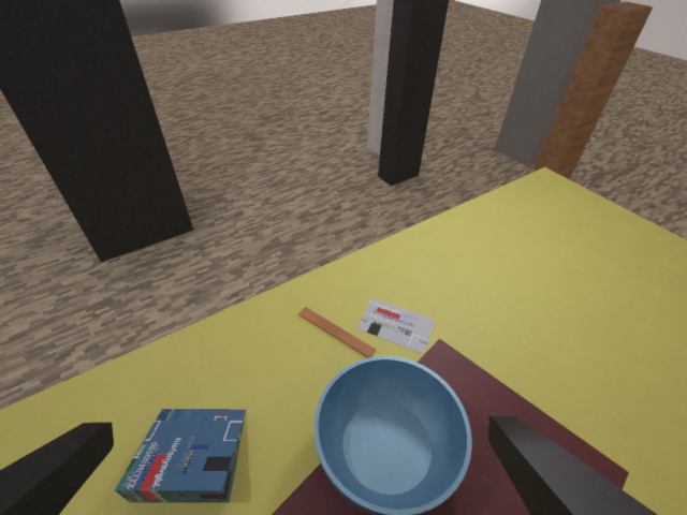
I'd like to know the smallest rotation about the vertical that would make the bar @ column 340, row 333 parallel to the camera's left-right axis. 36 degrees
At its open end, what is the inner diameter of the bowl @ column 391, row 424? 130 millimeters
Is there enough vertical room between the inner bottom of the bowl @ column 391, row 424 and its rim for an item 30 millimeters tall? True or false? true
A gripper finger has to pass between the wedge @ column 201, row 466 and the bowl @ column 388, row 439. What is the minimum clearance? 79 millimeters
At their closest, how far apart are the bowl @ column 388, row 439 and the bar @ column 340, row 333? 44 millimeters
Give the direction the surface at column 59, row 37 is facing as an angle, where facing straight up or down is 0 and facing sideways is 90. 90 degrees
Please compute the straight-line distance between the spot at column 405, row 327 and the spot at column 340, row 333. 81 millimeters
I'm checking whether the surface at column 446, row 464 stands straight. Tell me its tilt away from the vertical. 37 degrees
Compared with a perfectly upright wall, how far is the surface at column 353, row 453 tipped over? 90 degrees
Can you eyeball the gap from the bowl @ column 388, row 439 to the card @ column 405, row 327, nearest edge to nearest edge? 62 millimeters
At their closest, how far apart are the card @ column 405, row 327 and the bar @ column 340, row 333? 13 millimeters
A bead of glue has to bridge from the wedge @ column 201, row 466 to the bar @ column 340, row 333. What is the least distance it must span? 126 millimeters
